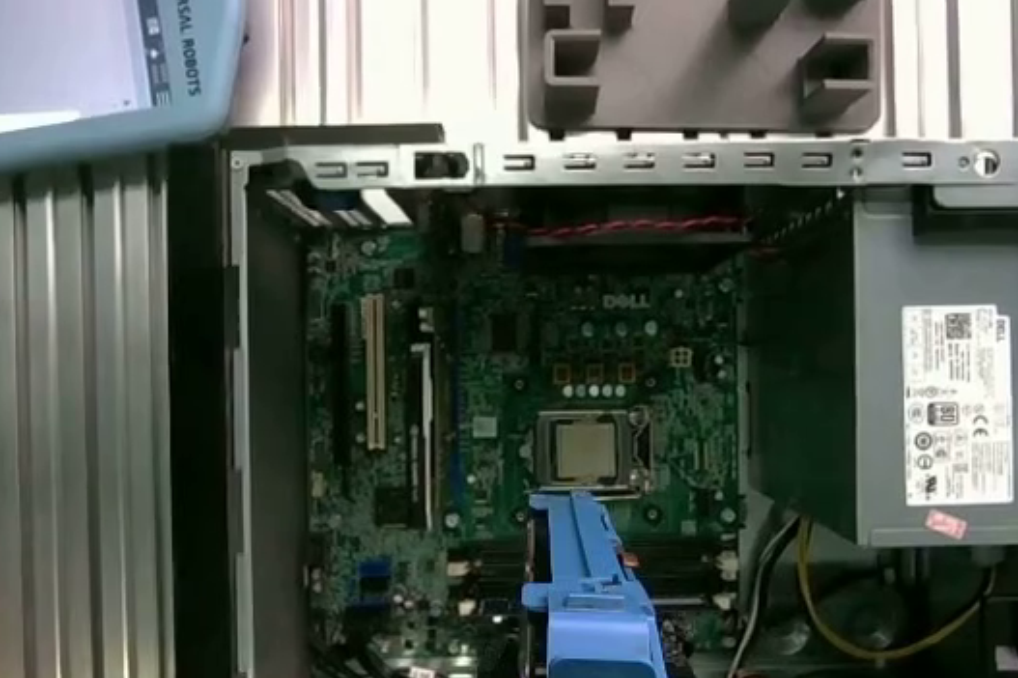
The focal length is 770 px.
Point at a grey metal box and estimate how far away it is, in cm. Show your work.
Position in the image: (926, 385)
Endpoints: (904, 197), (904, 545)
Apparent size = 545 - 197 = 348 px
Actual size: about 13.5 cm
Depth = focal length * actual size / apparent size = 770 * 13.5 / 348 = 29.9 cm
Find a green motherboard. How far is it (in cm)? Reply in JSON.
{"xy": [539, 385], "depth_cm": 43.5}
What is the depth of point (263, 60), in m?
0.45
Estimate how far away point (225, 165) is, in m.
0.28
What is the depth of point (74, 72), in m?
0.42
